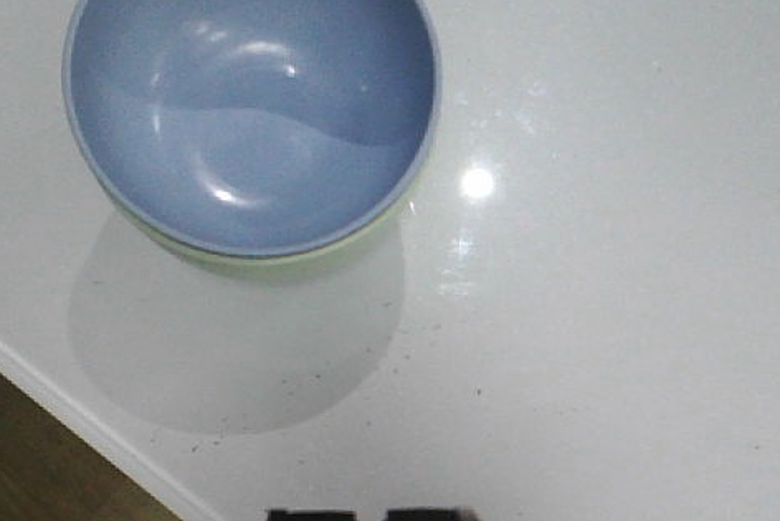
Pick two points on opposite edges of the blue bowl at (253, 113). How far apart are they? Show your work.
Physical size ≈ 13.2 cm
Edge pixels: (68, 117), (433, 117)
Size in pixels = 433 - 68 = 365 px
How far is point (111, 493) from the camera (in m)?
1.041
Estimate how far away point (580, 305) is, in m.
0.344
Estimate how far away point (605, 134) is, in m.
0.374
